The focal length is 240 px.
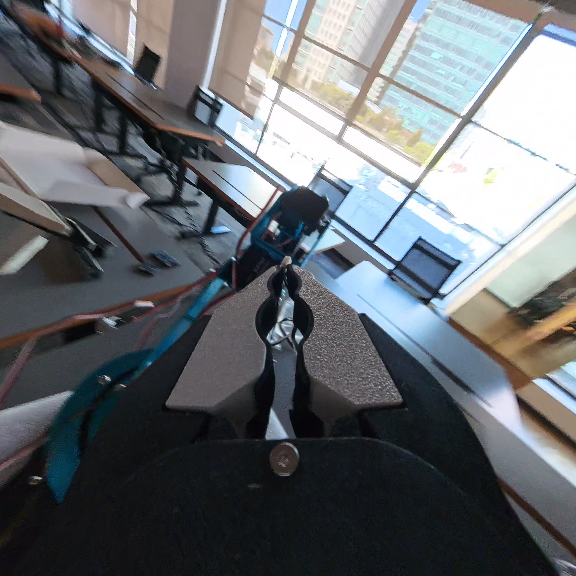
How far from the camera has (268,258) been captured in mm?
217

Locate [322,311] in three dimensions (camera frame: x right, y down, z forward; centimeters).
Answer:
(1.4, 1.0, 9.7)

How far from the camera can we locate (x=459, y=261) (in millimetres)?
2085

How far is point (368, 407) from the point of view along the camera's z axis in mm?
64

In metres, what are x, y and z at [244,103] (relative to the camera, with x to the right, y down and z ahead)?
(-0.685, -2.865, 3.837)

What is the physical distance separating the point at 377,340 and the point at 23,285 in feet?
2.937

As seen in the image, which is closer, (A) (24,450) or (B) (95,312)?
(A) (24,450)

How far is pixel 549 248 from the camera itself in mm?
2044

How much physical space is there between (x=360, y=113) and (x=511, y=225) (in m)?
2.204

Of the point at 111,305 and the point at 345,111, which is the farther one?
the point at 345,111

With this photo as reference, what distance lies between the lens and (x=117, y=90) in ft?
6.677

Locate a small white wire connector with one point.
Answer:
(286, 260)

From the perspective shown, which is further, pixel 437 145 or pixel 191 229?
pixel 437 145

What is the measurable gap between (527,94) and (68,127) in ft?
15.587

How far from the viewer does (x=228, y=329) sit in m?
0.088

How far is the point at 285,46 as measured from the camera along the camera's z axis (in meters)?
3.332

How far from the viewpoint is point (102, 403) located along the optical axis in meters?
0.175

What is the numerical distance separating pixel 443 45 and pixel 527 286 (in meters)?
2.556
